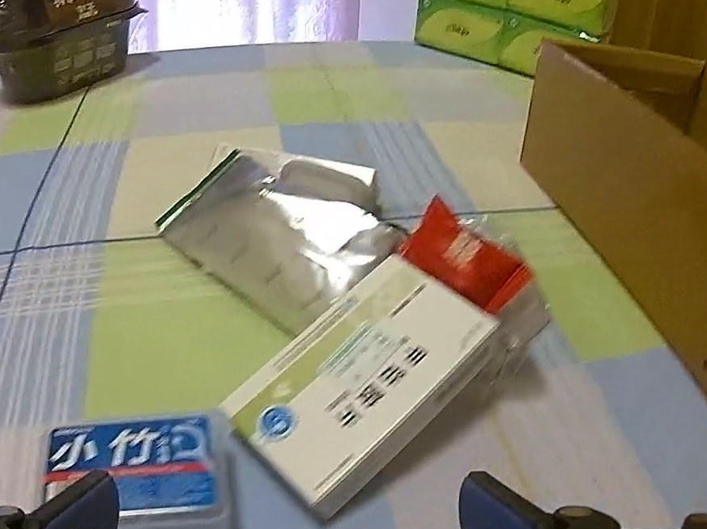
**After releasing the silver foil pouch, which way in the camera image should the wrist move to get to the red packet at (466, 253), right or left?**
Right.

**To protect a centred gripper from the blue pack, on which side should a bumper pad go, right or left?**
Left.

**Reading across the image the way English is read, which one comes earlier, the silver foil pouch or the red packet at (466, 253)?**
The silver foil pouch.

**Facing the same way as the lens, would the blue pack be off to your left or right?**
Left.

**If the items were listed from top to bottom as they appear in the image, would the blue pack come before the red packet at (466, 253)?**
No.

